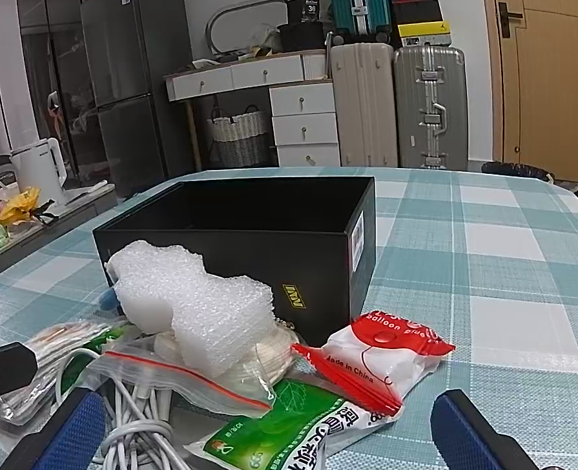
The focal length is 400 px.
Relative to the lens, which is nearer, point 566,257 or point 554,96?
point 566,257

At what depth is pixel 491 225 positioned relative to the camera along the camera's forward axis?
38.4 cm

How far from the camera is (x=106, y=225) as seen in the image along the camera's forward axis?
0.266 metres

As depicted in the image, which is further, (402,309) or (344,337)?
(402,309)

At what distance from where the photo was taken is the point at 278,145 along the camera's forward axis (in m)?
2.128

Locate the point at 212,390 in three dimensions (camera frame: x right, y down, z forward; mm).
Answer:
(-29, 58, 140)

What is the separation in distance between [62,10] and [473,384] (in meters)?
3.170

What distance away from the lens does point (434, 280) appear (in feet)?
0.959

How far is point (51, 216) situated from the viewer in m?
0.961

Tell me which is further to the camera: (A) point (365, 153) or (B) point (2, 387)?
(A) point (365, 153)

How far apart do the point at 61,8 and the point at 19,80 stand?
727 millimetres

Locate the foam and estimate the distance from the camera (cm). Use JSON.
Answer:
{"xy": [199, 308], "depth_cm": 14.8}

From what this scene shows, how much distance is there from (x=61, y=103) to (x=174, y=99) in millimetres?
1121

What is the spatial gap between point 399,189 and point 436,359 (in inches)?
13.93

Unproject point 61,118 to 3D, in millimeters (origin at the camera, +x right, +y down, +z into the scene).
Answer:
(-1733, -955, 2626)

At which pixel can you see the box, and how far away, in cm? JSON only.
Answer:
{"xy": [250, 236], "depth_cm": 21.7}

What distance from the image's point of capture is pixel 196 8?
2.345 m

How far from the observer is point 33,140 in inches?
106.67

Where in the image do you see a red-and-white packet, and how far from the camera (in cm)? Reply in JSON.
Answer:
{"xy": [380, 353], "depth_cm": 18.1}

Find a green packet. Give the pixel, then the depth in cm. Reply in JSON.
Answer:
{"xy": [289, 447], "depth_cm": 14.4}

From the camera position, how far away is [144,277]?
17.1cm
